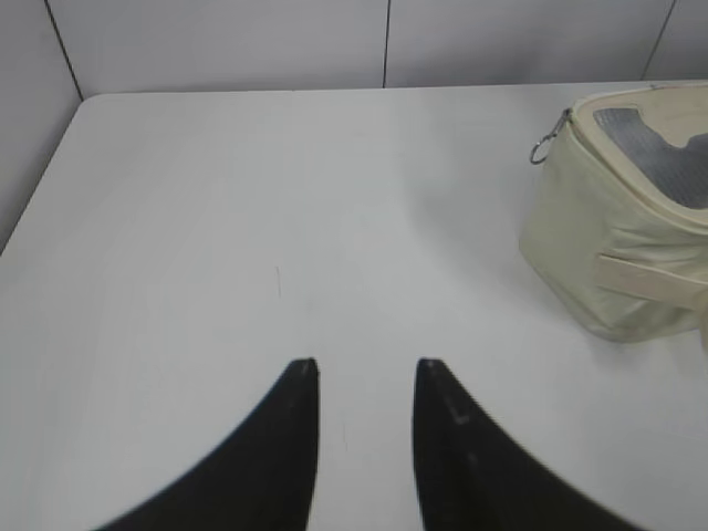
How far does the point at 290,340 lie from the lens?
1.324ft

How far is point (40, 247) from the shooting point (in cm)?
46.4

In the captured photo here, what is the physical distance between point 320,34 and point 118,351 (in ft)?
1.401

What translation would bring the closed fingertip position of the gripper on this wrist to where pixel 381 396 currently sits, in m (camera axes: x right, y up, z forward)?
(0.014, -0.068, 0.254)

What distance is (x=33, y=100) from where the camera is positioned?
55.3cm

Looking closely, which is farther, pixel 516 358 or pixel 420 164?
pixel 420 164

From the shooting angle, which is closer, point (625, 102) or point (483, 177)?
point (625, 102)

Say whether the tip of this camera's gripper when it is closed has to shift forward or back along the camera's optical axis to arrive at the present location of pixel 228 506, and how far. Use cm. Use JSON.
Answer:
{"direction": "back", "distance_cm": 5.4}

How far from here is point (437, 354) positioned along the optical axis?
40.0 centimetres

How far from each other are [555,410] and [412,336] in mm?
110

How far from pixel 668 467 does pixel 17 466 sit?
405 mm

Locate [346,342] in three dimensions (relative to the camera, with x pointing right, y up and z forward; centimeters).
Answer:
(-0.8, -6.9, 40.4)

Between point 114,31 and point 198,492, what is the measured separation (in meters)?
0.652

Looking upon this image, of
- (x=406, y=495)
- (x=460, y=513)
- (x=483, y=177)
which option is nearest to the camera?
(x=460, y=513)

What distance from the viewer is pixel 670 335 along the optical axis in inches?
16.46

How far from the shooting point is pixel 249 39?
0.630m

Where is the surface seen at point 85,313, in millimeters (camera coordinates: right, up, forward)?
(-207, -48, 416)

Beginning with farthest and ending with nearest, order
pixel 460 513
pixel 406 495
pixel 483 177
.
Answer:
pixel 483 177 → pixel 406 495 → pixel 460 513

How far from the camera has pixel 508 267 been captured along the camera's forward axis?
18.26 inches

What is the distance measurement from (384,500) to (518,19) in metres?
0.570

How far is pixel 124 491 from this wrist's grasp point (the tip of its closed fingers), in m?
0.273

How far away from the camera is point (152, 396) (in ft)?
1.211

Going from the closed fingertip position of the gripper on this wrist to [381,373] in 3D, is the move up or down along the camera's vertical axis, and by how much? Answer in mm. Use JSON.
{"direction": "down", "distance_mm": 55}

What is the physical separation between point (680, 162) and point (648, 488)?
20.5 cm

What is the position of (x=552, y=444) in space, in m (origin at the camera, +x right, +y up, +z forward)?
(0.126, -0.126, 0.355)

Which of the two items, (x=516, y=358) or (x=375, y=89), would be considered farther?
(x=375, y=89)

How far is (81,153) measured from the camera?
55.9 centimetres
